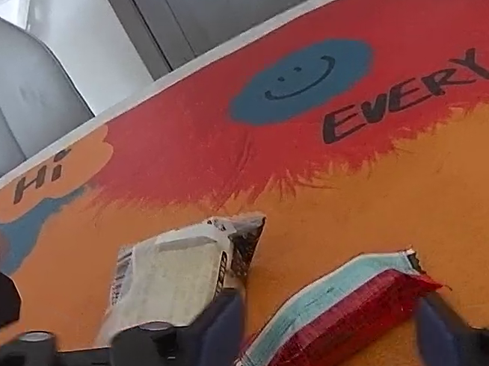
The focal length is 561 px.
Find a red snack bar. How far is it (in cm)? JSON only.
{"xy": [338, 329], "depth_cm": 16.3}
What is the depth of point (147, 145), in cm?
35.1
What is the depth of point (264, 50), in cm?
40.0
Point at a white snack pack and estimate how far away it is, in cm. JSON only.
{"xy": [178, 276], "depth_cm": 18.7}
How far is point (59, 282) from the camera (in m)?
0.266
